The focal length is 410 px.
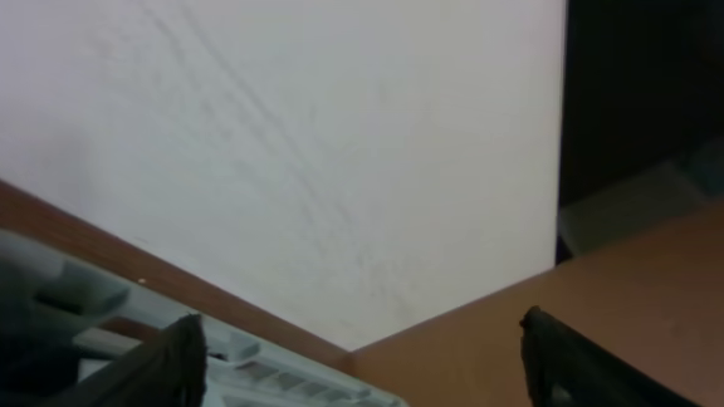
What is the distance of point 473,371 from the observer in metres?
0.601

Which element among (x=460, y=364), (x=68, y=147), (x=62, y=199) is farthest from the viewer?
(x=460, y=364)

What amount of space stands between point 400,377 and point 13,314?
0.571 m

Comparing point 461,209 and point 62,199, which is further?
point 461,209

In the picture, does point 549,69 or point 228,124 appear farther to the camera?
point 549,69

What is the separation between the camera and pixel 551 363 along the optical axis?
0.082 meters

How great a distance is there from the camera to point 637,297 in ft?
1.863

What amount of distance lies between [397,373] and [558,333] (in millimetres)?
604

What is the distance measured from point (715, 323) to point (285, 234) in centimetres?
55.8

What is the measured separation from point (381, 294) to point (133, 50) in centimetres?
40.7

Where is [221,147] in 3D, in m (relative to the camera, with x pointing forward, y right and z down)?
(0.269, -0.093, -0.037)

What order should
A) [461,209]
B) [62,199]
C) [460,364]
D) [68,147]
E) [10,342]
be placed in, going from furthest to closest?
1. [460,364]
2. [461,209]
3. [62,199]
4. [68,147]
5. [10,342]

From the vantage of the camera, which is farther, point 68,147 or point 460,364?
point 460,364

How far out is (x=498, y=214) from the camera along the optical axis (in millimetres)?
460

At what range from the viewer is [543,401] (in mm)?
86

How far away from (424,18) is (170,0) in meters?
0.140

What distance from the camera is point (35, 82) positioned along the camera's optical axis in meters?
0.198

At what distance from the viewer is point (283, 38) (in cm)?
22.4

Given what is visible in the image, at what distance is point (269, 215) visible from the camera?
0.340 metres

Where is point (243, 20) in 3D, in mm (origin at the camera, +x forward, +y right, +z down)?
(209, -62, -95)

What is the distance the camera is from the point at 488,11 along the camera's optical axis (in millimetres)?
254

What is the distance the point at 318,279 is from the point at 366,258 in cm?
5.8

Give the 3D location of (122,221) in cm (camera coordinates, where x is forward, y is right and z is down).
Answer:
(29.1, -17.3, 1.3)
